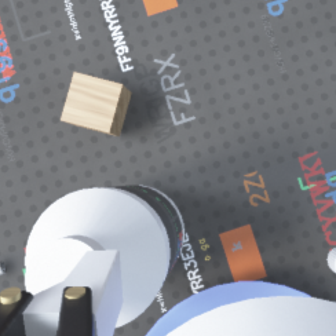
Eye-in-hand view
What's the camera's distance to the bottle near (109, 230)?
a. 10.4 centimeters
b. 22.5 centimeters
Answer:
b
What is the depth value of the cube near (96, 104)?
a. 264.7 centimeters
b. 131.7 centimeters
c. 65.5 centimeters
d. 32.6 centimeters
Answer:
d
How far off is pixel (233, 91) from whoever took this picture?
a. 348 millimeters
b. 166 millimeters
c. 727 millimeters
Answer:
a
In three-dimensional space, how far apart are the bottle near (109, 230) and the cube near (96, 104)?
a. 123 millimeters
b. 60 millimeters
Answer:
a
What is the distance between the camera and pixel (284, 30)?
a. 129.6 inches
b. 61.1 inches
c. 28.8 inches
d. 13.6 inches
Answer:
d
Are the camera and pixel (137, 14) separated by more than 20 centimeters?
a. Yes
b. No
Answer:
a
